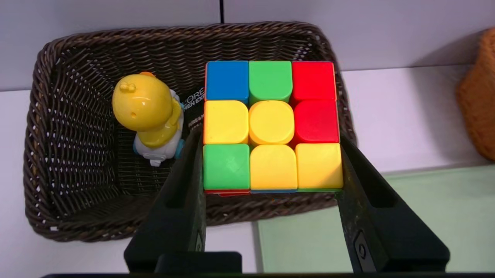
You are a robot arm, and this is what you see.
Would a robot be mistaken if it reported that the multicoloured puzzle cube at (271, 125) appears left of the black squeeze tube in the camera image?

yes

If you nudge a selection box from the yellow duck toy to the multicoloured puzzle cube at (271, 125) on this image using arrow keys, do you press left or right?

right

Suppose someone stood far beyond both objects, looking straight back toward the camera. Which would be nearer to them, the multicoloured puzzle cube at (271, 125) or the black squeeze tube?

the black squeeze tube

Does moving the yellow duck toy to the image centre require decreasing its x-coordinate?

no

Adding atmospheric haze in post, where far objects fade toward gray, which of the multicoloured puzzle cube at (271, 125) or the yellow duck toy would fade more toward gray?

the yellow duck toy

